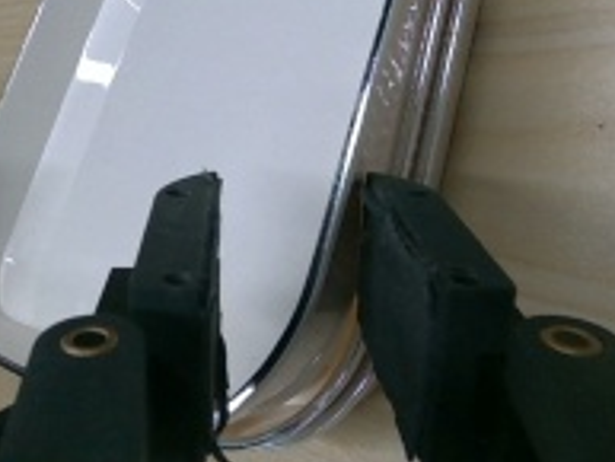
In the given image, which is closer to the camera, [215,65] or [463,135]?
[463,135]

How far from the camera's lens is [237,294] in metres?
0.165

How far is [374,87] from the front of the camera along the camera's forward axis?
9.9 centimetres

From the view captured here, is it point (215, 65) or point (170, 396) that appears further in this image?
point (215, 65)

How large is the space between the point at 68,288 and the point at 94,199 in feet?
0.094

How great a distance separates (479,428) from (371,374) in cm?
3.5

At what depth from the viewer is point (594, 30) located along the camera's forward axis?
0.431ft

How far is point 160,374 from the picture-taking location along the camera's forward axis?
73 millimetres

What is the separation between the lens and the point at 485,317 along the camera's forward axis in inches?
2.87

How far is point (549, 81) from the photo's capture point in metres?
0.134

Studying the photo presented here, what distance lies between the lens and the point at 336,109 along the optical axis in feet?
0.514

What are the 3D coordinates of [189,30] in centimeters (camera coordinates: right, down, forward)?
(-3.6, -6.1, 20.4)

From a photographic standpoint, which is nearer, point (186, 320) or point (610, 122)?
point (186, 320)

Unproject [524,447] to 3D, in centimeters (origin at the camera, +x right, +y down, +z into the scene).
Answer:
(1.9, 1.9, 6.6)

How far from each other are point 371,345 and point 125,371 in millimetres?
39

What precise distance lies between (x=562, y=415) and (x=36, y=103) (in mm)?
203

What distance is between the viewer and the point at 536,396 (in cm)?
6.5
